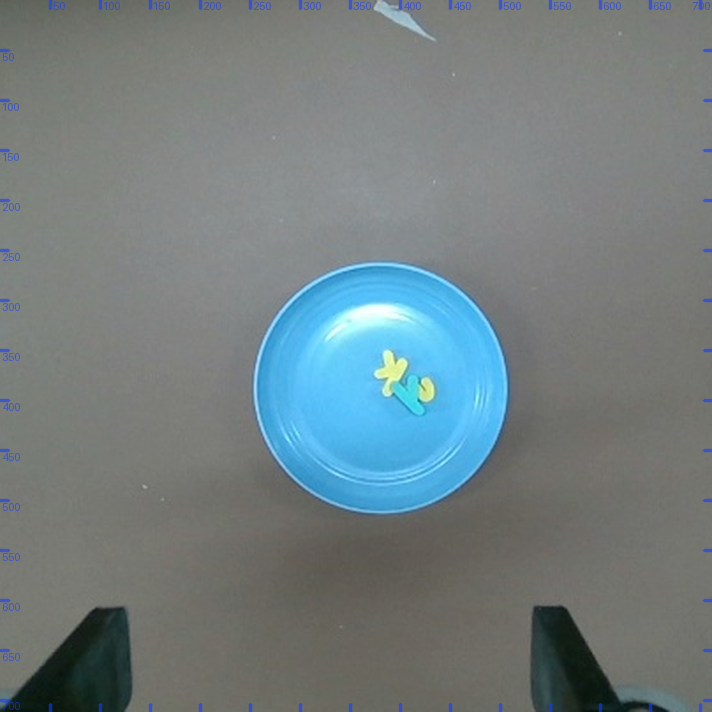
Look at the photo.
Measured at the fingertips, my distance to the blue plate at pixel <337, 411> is 38.9 centimetres.
